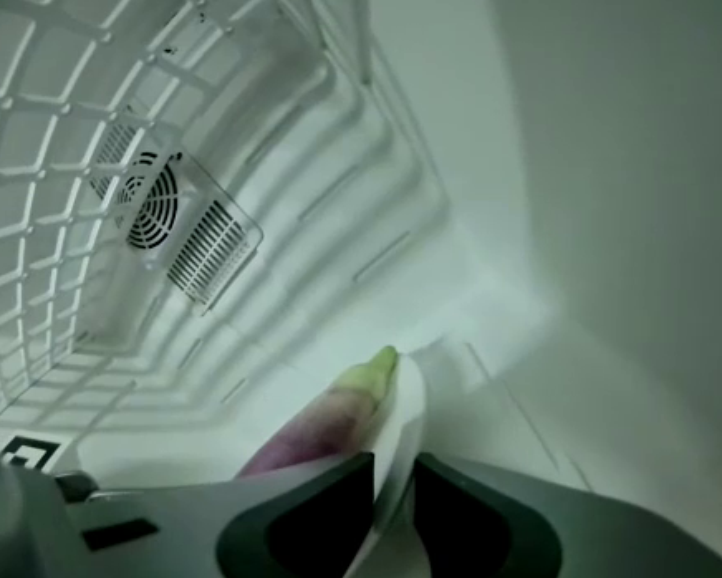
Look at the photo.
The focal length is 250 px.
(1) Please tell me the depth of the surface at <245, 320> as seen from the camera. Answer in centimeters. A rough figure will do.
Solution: 22 cm
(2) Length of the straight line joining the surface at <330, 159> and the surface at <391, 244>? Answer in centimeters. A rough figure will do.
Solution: 8 cm
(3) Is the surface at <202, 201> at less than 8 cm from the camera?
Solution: no
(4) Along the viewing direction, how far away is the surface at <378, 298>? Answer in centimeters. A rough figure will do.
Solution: 20 cm
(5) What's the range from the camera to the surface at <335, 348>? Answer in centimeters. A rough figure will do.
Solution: 22 cm
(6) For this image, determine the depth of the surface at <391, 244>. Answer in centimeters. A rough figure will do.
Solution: 19 cm
